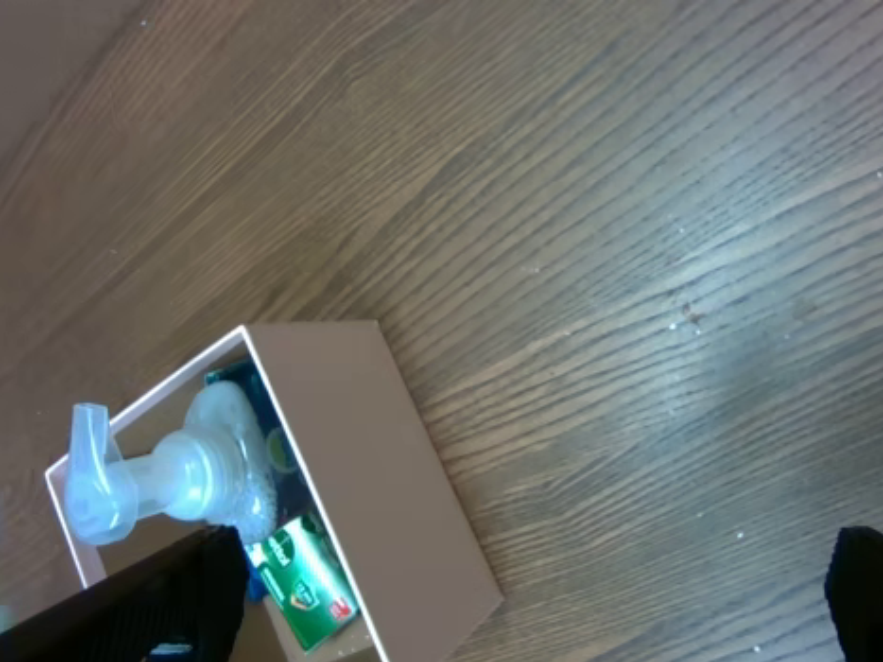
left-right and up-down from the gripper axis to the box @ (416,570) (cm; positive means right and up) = (-5.6, -16.2)
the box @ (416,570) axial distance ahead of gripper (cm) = 15.8
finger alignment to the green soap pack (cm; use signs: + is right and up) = (-14.3, -21.7)
